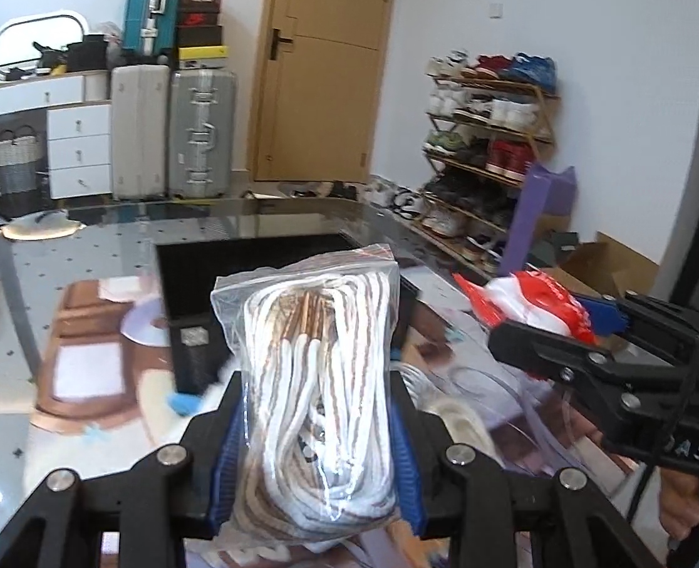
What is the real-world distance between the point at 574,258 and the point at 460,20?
155.9 cm

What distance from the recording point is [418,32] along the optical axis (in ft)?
6.99

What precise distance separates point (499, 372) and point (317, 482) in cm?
27.9

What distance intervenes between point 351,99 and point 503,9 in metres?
1.29

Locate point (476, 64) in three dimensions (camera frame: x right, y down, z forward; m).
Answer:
(0.654, -1.089, 1.626)

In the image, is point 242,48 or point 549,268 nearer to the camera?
point 549,268

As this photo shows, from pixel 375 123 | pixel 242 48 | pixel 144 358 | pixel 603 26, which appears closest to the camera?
pixel 144 358

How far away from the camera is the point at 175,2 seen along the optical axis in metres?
1.39

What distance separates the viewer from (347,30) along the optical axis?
2230mm

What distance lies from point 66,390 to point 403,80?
266.3cm

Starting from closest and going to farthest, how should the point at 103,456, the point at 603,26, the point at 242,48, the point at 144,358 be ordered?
the point at 103,456, the point at 144,358, the point at 603,26, the point at 242,48

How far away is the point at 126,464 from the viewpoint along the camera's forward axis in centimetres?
17.8

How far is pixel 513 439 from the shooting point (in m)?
0.25

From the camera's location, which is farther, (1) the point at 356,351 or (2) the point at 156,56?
(2) the point at 156,56

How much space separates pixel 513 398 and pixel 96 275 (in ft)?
1.43

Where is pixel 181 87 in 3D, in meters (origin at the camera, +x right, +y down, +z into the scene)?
(-0.802, -0.961, 1.571)

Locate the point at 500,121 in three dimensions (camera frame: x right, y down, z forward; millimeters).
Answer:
(656, -688, 1451)

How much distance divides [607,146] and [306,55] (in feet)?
6.21

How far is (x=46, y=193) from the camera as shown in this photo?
1.51 meters

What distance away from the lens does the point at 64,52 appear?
4.188ft

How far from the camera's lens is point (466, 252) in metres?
1.76

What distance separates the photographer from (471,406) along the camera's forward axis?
0.28 meters
